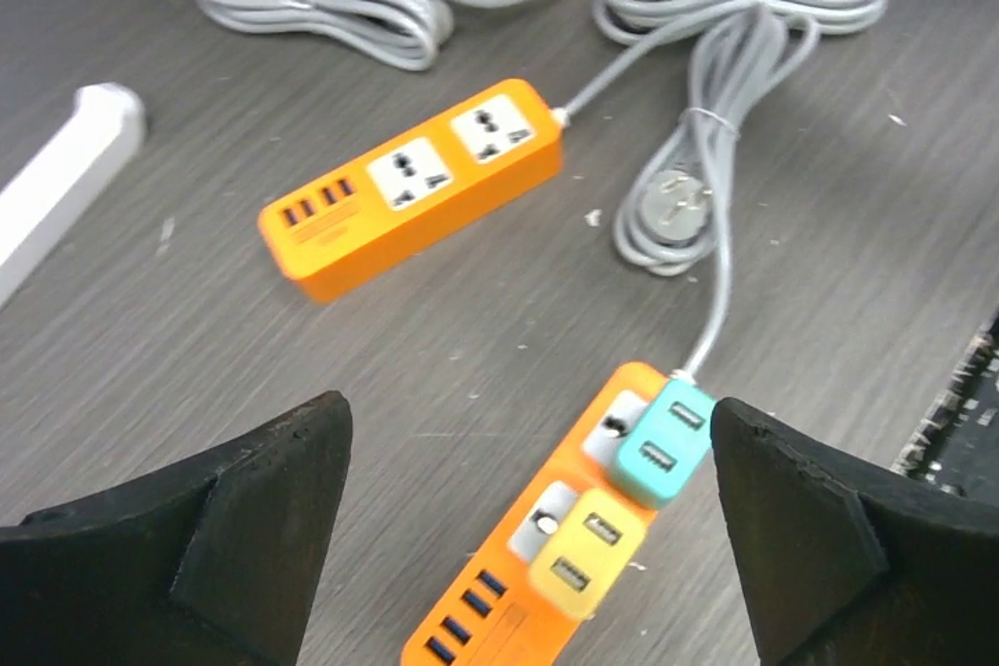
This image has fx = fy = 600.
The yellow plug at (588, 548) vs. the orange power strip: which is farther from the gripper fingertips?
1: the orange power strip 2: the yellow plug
1
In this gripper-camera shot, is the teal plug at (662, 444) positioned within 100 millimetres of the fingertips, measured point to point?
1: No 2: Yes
2
